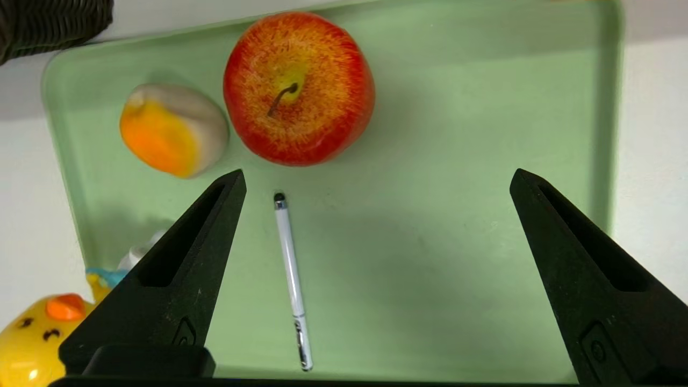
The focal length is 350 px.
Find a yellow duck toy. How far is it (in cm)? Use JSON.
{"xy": [32, 337], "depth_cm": 17.8}
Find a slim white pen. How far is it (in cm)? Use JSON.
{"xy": [280, 200], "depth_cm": 24.0}
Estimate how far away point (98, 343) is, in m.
0.060
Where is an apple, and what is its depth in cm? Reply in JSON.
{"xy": [299, 86], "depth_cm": 16.2}
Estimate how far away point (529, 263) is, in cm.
22.0
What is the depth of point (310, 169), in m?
0.238
